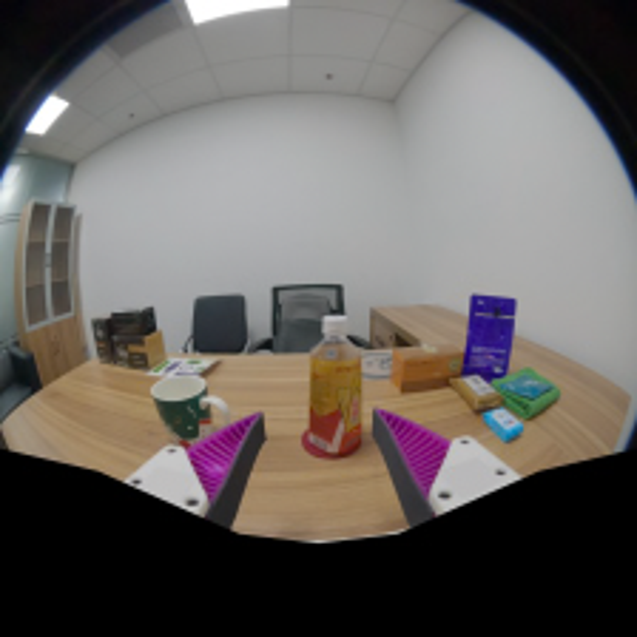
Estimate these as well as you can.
[request] To place a cup beside the bottle seen at (334, 362) on the side away from the green mug, should it go left or right of the bottle seen at (334, 362) in the image?
[reply] right
[request] To push the green mug away from the bottle seen at (334, 362), should I put my hand on the left or right side of the green mug, as seen from the camera?
[reply] right
